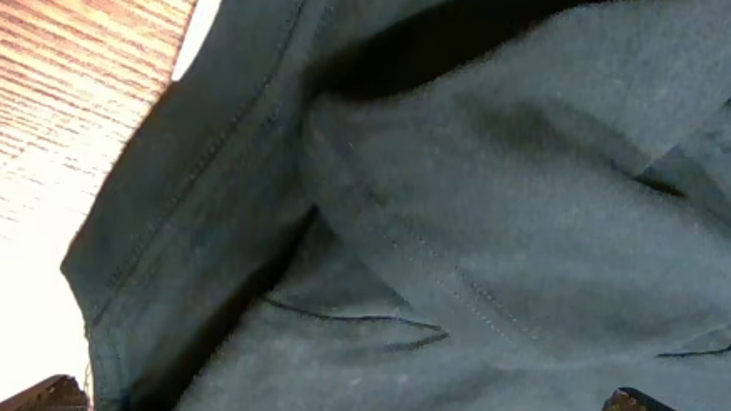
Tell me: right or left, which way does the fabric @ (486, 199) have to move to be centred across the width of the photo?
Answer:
Left
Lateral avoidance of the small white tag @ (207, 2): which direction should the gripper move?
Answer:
Right
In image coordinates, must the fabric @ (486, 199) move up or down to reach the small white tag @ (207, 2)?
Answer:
Up
